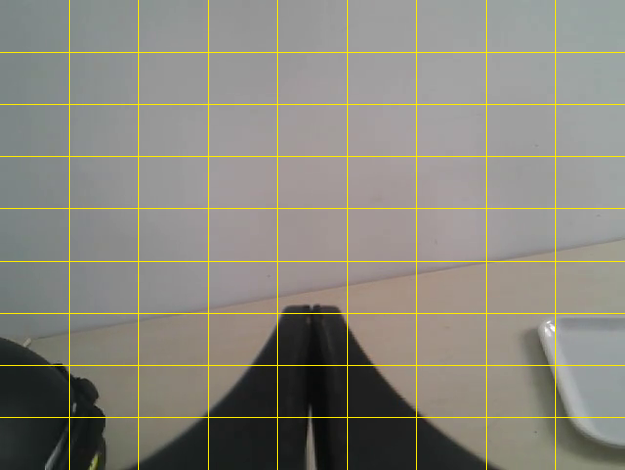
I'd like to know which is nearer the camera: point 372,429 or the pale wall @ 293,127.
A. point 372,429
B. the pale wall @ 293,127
A.
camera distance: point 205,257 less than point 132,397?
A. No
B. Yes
A.
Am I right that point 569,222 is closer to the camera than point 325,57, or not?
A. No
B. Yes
A.
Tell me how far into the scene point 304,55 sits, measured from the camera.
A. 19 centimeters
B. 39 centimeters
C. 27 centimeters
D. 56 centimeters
D.
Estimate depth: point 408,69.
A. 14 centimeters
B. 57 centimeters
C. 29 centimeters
B.
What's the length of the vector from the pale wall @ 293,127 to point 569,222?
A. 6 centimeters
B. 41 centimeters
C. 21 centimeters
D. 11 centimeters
B.
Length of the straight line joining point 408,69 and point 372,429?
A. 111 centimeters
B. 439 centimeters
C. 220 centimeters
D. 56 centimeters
D.
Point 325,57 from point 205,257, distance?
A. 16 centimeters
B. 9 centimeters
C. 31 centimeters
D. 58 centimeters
C.
